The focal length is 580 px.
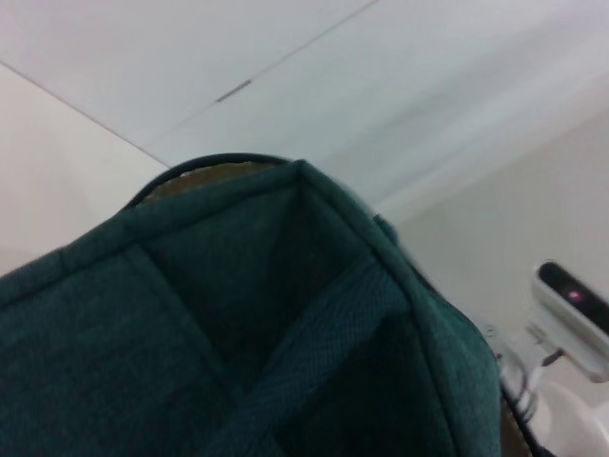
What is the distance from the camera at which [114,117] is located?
54.6 centimetres

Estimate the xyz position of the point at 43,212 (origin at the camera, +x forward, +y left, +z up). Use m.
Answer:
(0.369, 0.161, 0.012)

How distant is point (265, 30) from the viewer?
0.519 metres

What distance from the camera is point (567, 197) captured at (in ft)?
4.731

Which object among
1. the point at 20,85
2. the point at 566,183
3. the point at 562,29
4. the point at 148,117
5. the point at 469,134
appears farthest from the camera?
the point at 566,183

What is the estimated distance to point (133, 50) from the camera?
0.470 metres

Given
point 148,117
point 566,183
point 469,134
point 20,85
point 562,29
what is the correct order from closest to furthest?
point 20,85
point 148,117
point 562,29
point 469,134
point 566,183

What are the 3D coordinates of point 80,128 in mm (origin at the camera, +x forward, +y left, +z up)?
(504, 188, 89)

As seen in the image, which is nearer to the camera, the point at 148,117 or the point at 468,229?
the point at 148,117

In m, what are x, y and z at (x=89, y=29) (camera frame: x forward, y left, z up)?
(0.431, 0.153, 0.148)

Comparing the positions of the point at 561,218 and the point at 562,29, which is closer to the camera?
the point at 562,29

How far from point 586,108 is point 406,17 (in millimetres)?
842

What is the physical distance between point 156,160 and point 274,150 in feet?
0.534

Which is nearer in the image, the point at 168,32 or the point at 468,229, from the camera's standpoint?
the point at 168,32

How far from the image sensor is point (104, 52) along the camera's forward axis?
45.9cm

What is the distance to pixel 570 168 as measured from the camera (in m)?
1.441

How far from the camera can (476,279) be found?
4.800 ft

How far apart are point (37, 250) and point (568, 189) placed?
1377mm

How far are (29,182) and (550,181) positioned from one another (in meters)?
1.337

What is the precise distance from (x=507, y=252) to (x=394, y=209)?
346 mm

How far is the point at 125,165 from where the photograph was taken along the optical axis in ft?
1.844

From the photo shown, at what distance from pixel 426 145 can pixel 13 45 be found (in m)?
0.723

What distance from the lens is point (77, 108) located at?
1.675ft
